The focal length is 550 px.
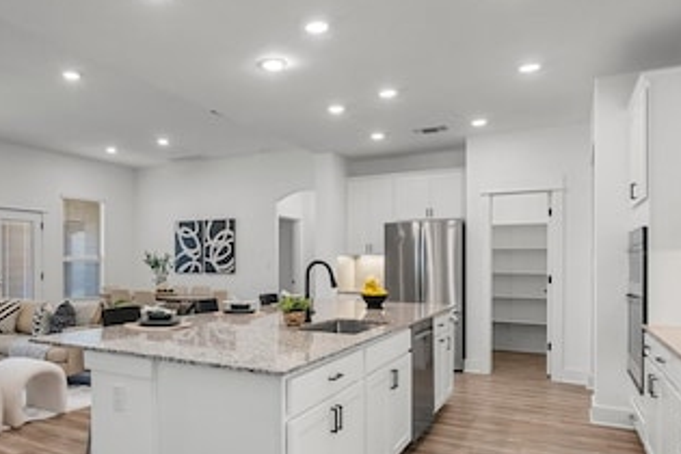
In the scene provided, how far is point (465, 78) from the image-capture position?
15.4ft

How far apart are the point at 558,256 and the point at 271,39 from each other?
4.17m

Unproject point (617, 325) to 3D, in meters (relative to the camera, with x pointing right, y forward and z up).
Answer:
(2.05, 4.57, -0.78)

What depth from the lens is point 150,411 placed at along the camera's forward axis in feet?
7.16

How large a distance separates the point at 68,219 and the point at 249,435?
7.22 meters

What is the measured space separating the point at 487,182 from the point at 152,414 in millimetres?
5255

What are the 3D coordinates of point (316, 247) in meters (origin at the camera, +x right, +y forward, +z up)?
(-0.39, 7.39, -0.30)

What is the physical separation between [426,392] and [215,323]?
1636 mm

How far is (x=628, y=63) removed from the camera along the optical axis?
455 cm

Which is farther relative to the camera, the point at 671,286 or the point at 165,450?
the point at 671,286

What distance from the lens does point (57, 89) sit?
5013mm

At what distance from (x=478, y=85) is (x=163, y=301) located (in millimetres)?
4858

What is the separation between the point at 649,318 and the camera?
3.74 meters

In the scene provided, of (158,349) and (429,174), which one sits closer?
(158,349)

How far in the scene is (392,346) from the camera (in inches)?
129

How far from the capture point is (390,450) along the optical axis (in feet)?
10.5

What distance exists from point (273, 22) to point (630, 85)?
296 cm

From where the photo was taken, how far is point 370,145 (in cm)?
720

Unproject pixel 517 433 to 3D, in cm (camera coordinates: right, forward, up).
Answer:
(126, 424, -155)

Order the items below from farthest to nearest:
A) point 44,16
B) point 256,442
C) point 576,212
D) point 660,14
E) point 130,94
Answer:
point 576,212
point 130,94
point 660,14
point 44,16
point 256,442

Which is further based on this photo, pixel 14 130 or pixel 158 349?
pixel 14 130

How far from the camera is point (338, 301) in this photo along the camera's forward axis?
4.83 meters

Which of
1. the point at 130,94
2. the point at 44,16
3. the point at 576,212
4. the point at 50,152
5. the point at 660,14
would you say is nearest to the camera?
the point at 44,16
